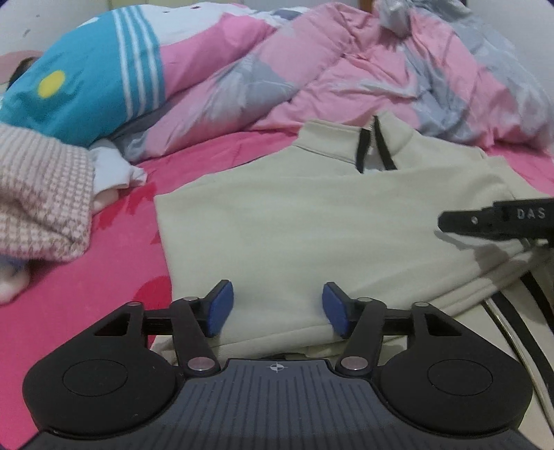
Can you tell how far the spot at (94, 107) is from the camera? Roughly is fine. Answer: 12 inches
How far is the spot at (165, 257) from the spot at (470, 143)? Roughly is fine. Answer: 19 inches
Which is nearer to us in this shot, the spot at (247, 150) or the spot at (165, 257)? Answer: The spot at (165, 257)
Estimate the true distance between the spot at (362, 188) and the spot at (94, 107). Roughly is fine. Answer: 17 inches
camera to the spot at (362, 188) distance pls
Roughly is fine. Answer: 9 inches
Tell me the distance from the viewpoint to the spot at (59, 170). Roughly is fine. Answer: 9 inches
Which is the more faraway one, the spot at (470, 143) or the spot at (74, 289)? Answer: The spot at (470, 143)
